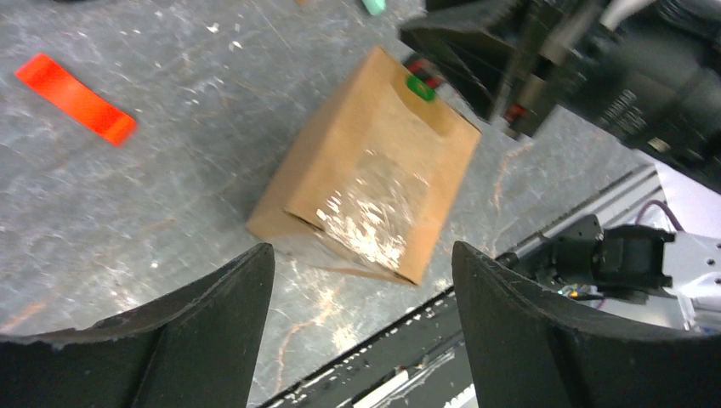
Prompt: Position of the orange strip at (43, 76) w.r.t. the fingertips, camera axes x right, y down, z forward, in metres.
Response: -0.244, -0.117, 0.128

Prompt: from the fingertips to the green sticker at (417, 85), what's the x, y, z offset in metres? axes are x right, y down, z forward.
Response: 0.034, -0.093, 0.080

